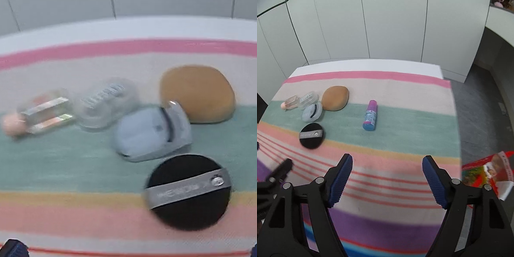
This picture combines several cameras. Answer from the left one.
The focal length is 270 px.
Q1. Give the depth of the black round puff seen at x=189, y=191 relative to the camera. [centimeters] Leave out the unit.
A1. 16.5

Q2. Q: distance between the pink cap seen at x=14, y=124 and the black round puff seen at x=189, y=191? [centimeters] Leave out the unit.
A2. 14.8

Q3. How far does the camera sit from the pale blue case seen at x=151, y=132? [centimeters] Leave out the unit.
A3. 19.0

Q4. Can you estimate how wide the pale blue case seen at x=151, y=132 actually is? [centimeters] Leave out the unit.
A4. 5.8

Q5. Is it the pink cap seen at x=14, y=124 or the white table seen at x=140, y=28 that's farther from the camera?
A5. white table

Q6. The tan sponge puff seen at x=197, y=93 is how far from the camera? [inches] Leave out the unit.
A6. 8.3

